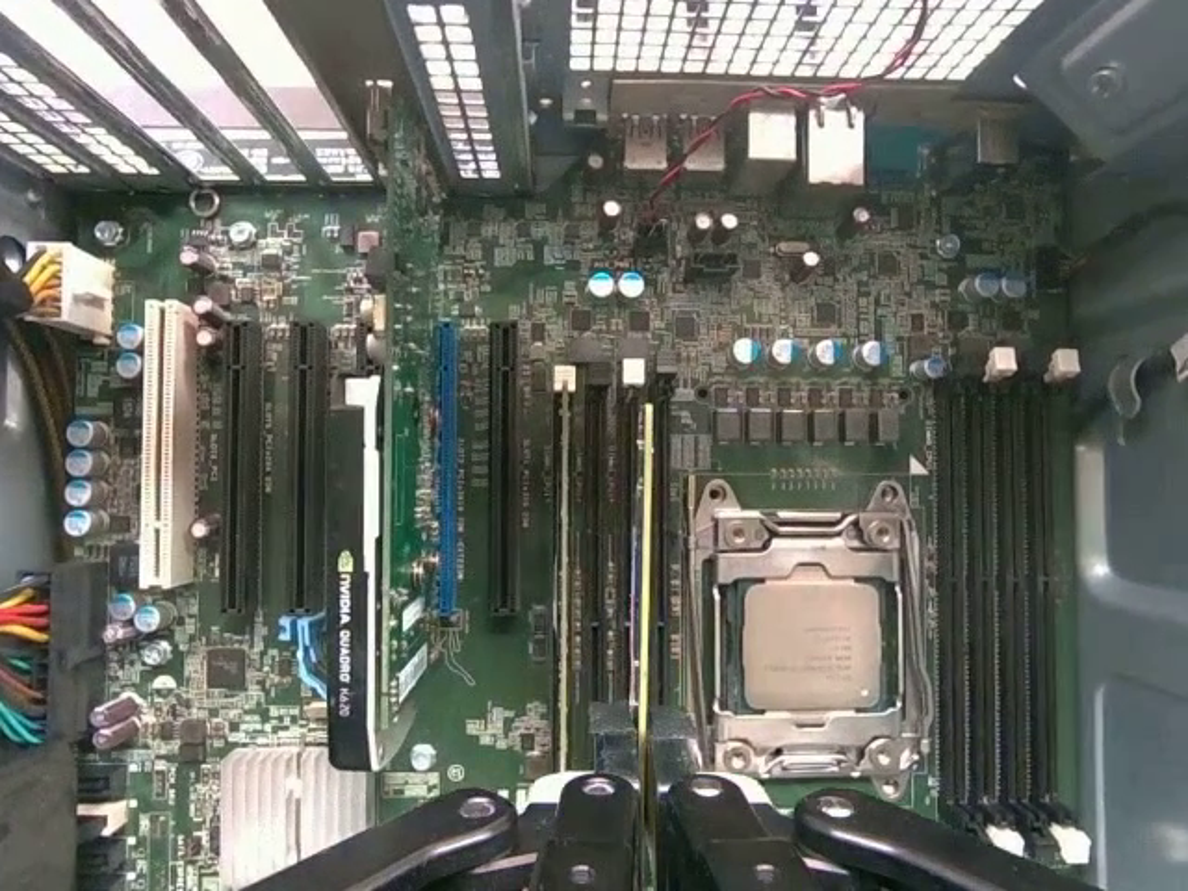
camera frame is x right, y forward, z up. where is the square CPU socket, in metres?
0.068, 0.228, -0.055
